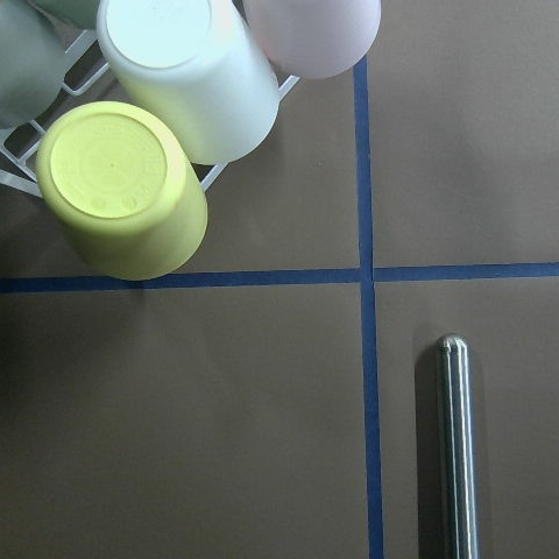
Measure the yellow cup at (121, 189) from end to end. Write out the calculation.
Physical size ≈ 9.1 cm
Edges: (75, 109), (170, 271)
Size in the image = √((170 − 75)² + (271 − 109)²) = 188 px
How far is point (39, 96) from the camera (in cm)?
30.1
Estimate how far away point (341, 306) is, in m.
0.38
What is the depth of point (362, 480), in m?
0.37
